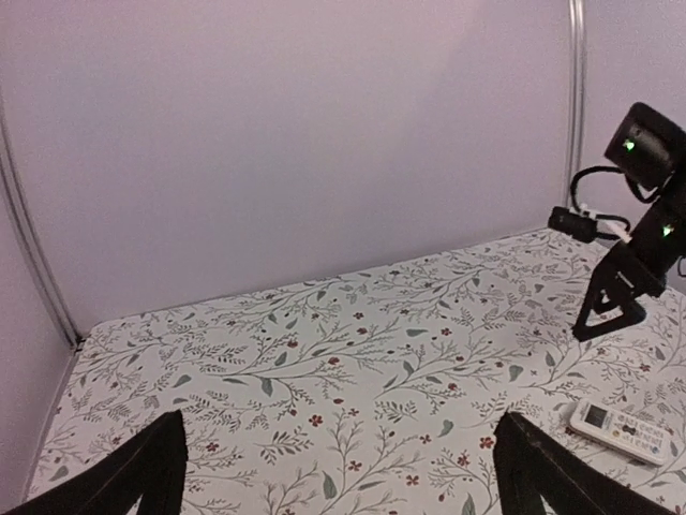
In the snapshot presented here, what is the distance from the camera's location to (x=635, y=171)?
0.751ft

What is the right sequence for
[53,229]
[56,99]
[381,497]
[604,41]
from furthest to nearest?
[604,41], [53,229], [56,99], [381,497]

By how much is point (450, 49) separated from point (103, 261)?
2.492 ft

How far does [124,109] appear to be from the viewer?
1.599ft

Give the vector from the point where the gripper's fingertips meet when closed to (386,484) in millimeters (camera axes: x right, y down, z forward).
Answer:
(47, 181, 222)

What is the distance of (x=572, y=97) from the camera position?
0.717 metres

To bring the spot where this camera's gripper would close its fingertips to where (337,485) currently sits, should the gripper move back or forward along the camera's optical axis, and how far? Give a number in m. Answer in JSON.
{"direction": "forward", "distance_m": 0.227}

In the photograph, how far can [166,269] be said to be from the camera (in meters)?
0.614

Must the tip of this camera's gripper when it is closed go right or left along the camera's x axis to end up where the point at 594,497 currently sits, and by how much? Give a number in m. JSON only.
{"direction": "right", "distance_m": 0.049}

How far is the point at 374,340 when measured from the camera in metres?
0.525

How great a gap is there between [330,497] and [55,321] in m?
0.608

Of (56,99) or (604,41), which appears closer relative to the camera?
(56,99)

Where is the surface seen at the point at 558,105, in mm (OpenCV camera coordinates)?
(538, -360, 739)

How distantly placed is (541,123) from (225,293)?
797 mm

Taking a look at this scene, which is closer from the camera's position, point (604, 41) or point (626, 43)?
point (626, 43)

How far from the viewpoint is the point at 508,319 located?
0.526 meters

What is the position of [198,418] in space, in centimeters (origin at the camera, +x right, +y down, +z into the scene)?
(-17.9, 21.1, 40.9)

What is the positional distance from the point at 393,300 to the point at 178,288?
15.46 inches

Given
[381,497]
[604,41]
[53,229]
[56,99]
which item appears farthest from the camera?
[604,41]

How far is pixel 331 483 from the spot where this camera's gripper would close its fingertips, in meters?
0.295

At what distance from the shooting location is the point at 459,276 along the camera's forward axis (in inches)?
25.86

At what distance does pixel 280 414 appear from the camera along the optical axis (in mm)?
413

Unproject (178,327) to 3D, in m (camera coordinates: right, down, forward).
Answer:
(-0.283, 0.132, 0.591)

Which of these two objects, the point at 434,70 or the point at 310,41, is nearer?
the point at 310,41

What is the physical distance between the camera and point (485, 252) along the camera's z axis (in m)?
0.722

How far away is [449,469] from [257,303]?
43.4 centimetres

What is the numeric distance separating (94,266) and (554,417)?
29.55 inches
